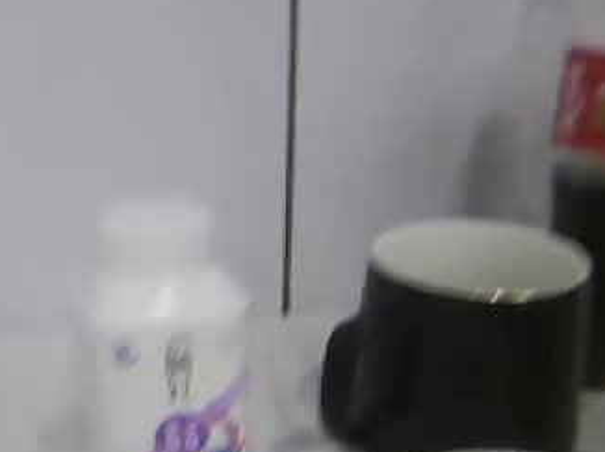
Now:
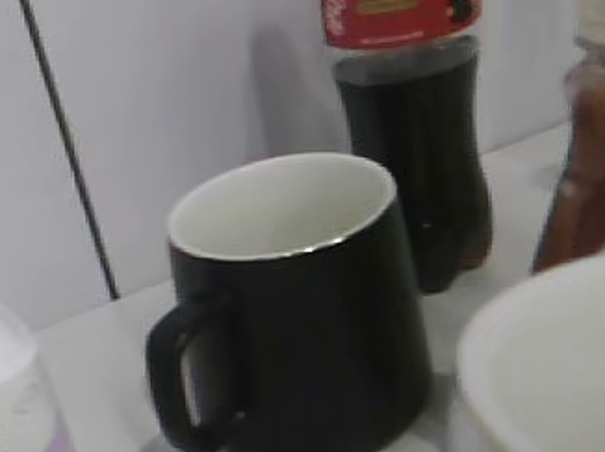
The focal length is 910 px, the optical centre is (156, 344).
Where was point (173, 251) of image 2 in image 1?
[370, 268]
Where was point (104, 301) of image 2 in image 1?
[277, 309]
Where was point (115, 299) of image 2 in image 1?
[285, 311]
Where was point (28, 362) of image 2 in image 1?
[240, 310]
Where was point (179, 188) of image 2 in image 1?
[375, 235]
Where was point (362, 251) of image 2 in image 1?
[541, 322]
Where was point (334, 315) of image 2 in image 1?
[500, 361]
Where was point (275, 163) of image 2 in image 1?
[479, 227]
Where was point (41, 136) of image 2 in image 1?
[274, 155]
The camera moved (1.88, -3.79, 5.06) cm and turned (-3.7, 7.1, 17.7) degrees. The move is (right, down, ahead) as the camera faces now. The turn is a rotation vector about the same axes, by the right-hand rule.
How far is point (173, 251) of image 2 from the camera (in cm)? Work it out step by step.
In image 1: (370, 268)
Lens distortion: small
Corrected for the turn = (370, 268) rotated by (3.7, -7.1, -17.7) degrees = (215, 167)
Disparity in y = 167 - 251 = -84 px
Pixels from centre = 167 - 344 = -177 px
Depth = (focal length * move down - pixels from centre * move ahead) / disparity = (910 * (-3.79) - (-177) * 5.06) / (-84) = (-3448.9 - (-895.62)) / (-84) = -2553.28 / (-84) = 30.4 cm
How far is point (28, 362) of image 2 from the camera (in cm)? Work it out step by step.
In image 1: (240, 310)
Lens distortion: small
Corrected for the turn = (240, 310) rotated by (3.7, -7.1, -17.7) degrees = (105, 245)
Disparity in y = 245 - 362 = -117 px
Pixels from centre = 245 - 344 = -99 px
Depth = (focal length * move down - pixels from centre * move ahead) / disparity = (910 * (-3.79) - (-99) * 5.06) / (-117) = (-3448.9 - (-500.94)) / (-117) = -2947.96 / (-117) = 25.2 cm
